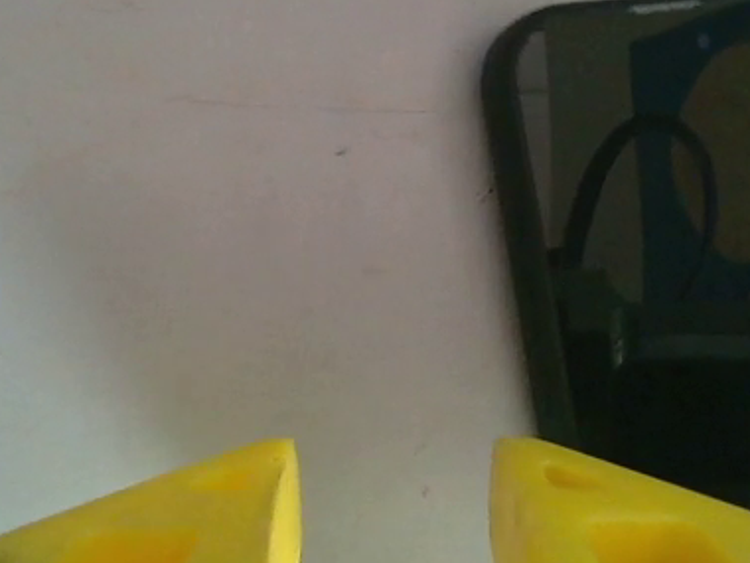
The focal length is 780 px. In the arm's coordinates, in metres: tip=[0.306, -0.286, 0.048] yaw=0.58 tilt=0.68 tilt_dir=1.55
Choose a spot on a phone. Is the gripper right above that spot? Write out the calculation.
Phone: at (697, 249)
Spot straight below the gripper: (309, 428)
Offset right in the picture ≈ 0.074 m
Offset up in the picture ≈ 0.028 m
Picture right, in the arm's axes = (cos(yaw), sin(yaw)) = (cos(0.58), sin(0.58)) = (0.836, 0.548)
Picture up, in the arm's axes = (-sin(yaw), cos(yaw)) = (-0.548, 0.836)
Move = offset right × picture right + offset up × picture up = 0.074 × (0.836, 0.548) + 0.028 × (-0.548, 0.836) = (0.047, 0.064) m
Goal = tip + move = (0.306, -0.286) + (0.047, 0.064) = (0.353, -0.222) m
Length of the move = √(0.047² + 0.064²) = 0.079 m
Lined up (within 0.02 m)? 0.079 ≥ 0.02, so no
